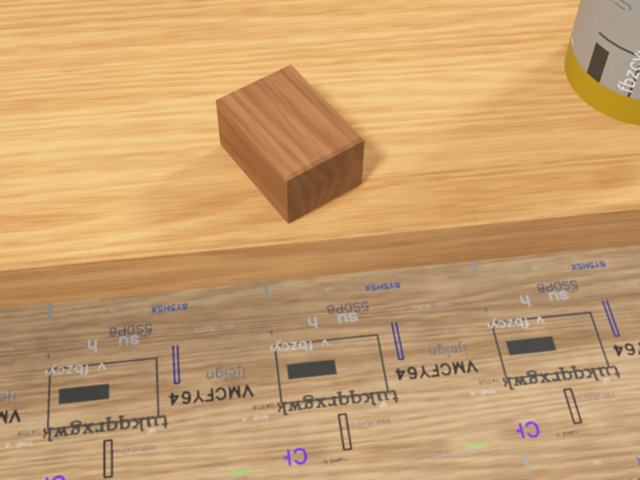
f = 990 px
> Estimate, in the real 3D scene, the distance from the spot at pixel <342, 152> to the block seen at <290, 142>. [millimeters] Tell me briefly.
21 millimeters
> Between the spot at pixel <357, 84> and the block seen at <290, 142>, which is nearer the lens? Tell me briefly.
Closer: the block seen at <290, 142>
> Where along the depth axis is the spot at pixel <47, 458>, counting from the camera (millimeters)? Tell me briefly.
That's 1284 millimeters.
